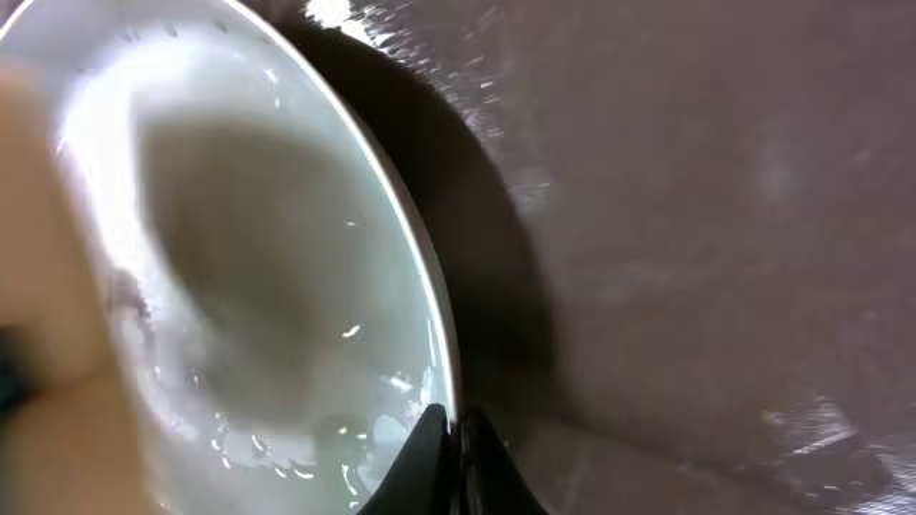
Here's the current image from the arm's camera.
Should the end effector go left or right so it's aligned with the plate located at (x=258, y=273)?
left

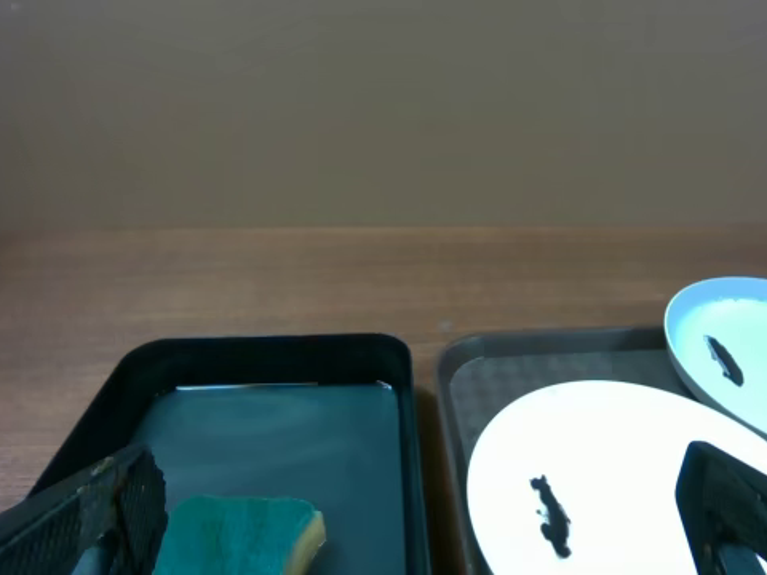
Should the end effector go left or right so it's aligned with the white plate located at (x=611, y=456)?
right

